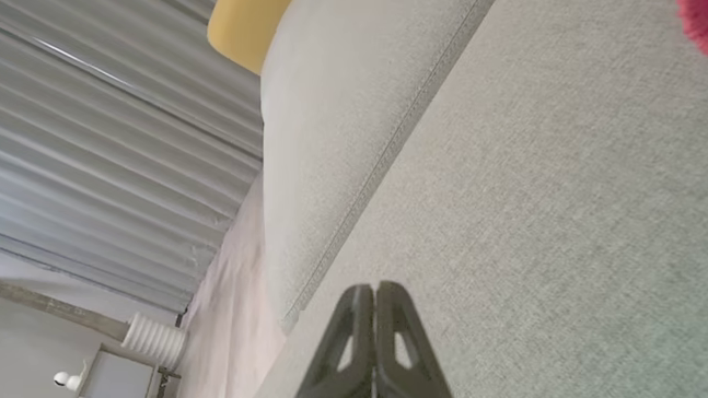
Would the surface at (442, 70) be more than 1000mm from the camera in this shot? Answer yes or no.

No.

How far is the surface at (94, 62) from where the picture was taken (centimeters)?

346.5cm.

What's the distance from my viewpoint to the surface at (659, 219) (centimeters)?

16.6cm.

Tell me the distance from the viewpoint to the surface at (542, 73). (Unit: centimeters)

26.8cm.

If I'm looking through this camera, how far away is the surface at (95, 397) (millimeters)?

2620mm.

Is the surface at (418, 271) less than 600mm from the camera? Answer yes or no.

Yes.

